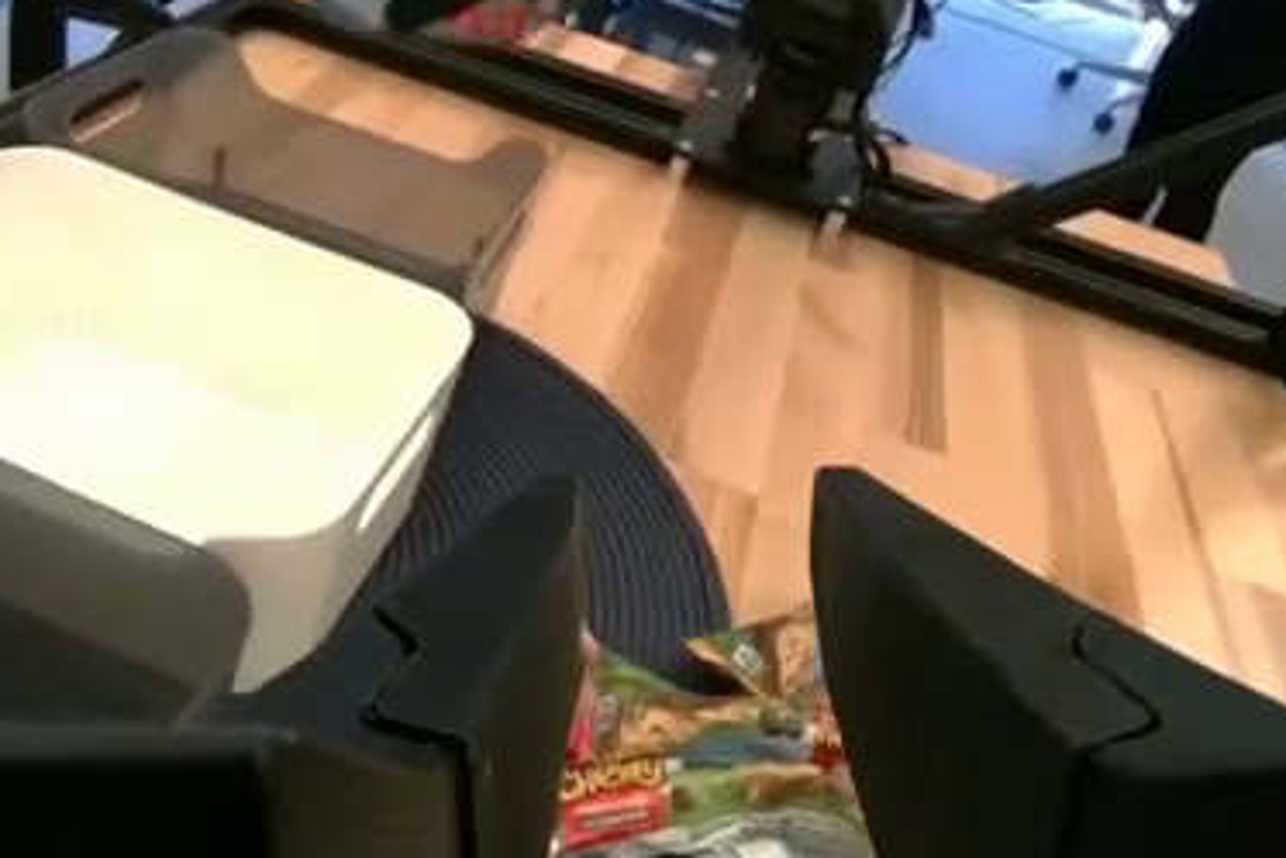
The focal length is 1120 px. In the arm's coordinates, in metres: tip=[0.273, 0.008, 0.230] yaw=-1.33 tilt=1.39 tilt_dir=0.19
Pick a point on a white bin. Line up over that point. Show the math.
White bin: at (115, 404)
Where the gripper would land: below the image
Gap right in the image: about -0.145 m
Gap up in the image: about 0.270 m
Image right, in the arm's axes = (cos(yaw), sin(yaw)) = (cos(-1.33), sin(-1.33)) = (0.238, -0.971)
Image up, in the arm's axes = (-sin(yaw), cos(yaw)) = (0.971, 0.238)
Move = gap right * image right + gap up * image up = -0.145 * (0.238, -0.971) + 0.270 * (0.971, 0.238) = (0.228, 0.205) m
New position = tip + move = (0.273, 0.008) + (0.228, 0.205) = (0.501, 0.213) m
Distance to move = sqrt(0.228^2 + 0.205^2) = 0.307 m
Lined up before the move (within 0.02 m)? 0.307 >= 0.02, so no
